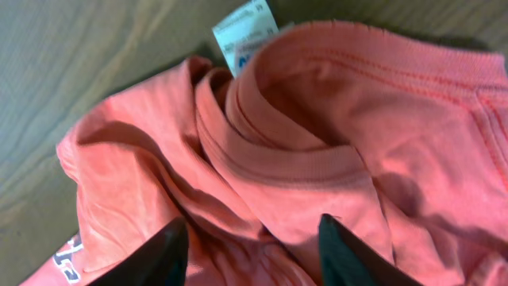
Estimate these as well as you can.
Please estimate the fingertips' distance from the coral-red garment located at x=352, y=131. (Unit: cm)
Answer: 7.9cm
